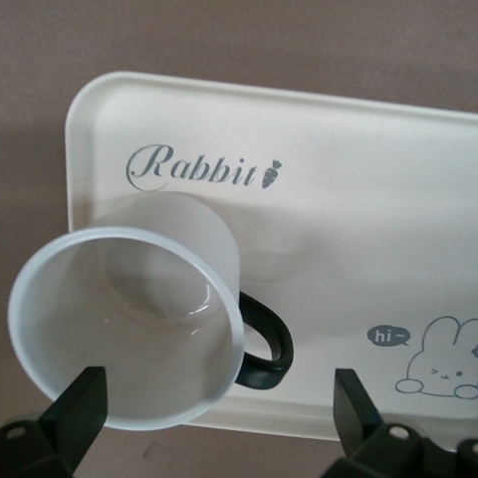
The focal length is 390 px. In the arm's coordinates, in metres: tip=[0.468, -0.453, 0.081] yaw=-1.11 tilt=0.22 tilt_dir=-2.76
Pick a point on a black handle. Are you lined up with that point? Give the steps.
Black handle: pixel (262, 373)
Going straight down, the gripper lands at: (219, 389)
Error right in the image ≈ 0.018 m
Error up in the image ≈ -0.004 m
Image right, in the arm's axes = (cos(yaw), sin(yaw)) = (cos(-1.11), sin(-1.11)) = (0.445, -0.896)
Image up, in the arm's axes = (-sin(yaw), cos(yaw)) = (0.896, 0.445)
Move = error right · image right + error up · image up = 0.018 · (0.445, -0.896) + (-0.004) · (0.896, 0.445) = (0.004, -0.018) m
New position = tip + move = (0.468, -0.453) + (0.004, -0.018) = (0.472, -0.471) m
Length of the move = √(0.004² + (-0.018)²) = 0.018 m
Lined up (within 0.02 m)? 0.018 < 0.02, so yes
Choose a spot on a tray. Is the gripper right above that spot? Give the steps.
Tray: pixel (394, 228)
Going straight down, the gripper lands at: (219, 389)
Error right in the image ≈ 0.097 m
Error up in the image ≈ 0.048 m
Image right, in the arm's axes = (cos(yaw), sin(yaw)) = (cos(-1.11), sin(-1.11)) = (0.445, -0.896)
Image up, in the arm's axes = (-sin(yaw), cos(yaw)) = (0.896, 0.445)
Move = error right · image right + error up · image up = 0.097 · (0.445, -0.896) + 0.048 · (0.896, 0.445) = (0.086, -0.066) m
New position = tip + move = (0.468, -0.453) + (0.086, -0.066) = (0.554, -0.519) m
Length of the move = √(0.086² + (-0.066)²) = 0.108 m
Lined up (within 0.02 m)? 0.108 ≥ 0.02, so no
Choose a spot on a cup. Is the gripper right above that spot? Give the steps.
Cup: pixel (133, 294)
Going straight down, the gripper lands at: (219, 389)
Error right in the image ≈ -0.059 m
Error up in the image ≈ 0.008 m
Image right, in the arm's axes = (cos(yaw), sin(yaw)) = (cos(-1.11), sin(-1.11)) = (0.445, -0.896)
Image up, in the arm's axes = (-sin(yaw), cos(yaw)) = (0.896, 0.445)
Move = error right · image right + error up · image up = -0.059 · (0.445, -0.896) + 0.008 · (0.896, 0.445) = (-0.019, 0.056) m
New position = tip + move = (0.468, -0.453) + (-0.019, 0.056) = (0.449, -0.397) m
Length of the move = √((-0.019)² + 0.056²) = 0.059 m
Lined up (within 0.02 m)? 0.059 ≥ 0.02, so no
